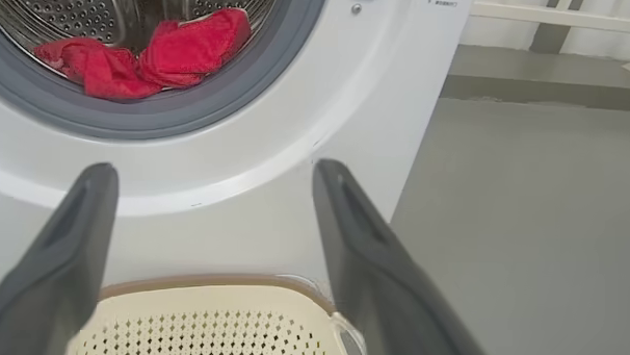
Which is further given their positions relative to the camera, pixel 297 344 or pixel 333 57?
pixel 297 344

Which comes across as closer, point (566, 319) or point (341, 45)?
point (341, 45)

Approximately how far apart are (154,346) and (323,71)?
0.37 meters

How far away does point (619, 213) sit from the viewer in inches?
48.03

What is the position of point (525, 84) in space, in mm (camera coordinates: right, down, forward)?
(617, -278, 1629)

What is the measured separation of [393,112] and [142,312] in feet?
1.14

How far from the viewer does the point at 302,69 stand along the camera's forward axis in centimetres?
48.6

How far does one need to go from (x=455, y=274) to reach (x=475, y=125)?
63.3cm

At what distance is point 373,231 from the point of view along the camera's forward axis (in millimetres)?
88

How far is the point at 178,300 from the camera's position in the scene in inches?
22.42

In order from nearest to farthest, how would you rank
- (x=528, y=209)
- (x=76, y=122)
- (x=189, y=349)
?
(x=76, y=122) < (x=189, y=349) < (x=528, y=209)

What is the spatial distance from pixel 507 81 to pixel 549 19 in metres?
0.30

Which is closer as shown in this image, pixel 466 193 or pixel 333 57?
pixel 333 57

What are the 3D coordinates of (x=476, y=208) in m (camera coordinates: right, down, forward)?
(0.318, 0.062, 1.112)

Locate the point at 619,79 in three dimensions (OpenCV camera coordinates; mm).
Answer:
(954, -315, 1779)

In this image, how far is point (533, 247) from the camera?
3.438ft

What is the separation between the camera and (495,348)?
31.86 inches

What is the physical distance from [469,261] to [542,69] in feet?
3.38

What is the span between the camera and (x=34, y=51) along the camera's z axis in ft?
1.60

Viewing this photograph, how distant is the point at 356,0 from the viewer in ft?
1.51

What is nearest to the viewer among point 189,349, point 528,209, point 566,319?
point 189,349

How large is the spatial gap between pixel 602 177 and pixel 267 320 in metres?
1.05

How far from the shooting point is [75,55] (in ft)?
1.58
